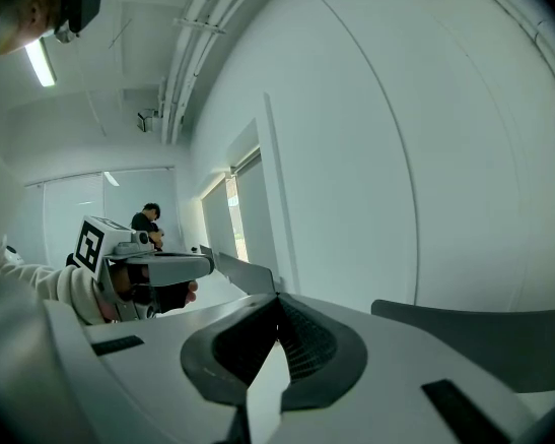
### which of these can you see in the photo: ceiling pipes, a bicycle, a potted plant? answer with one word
pipes

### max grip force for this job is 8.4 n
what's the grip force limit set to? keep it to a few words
8.4 n

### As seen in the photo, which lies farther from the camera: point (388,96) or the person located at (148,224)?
the person located at (148,224)

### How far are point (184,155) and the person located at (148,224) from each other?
around 1.53m

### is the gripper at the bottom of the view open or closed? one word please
closed

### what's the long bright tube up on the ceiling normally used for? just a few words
lighting up the room

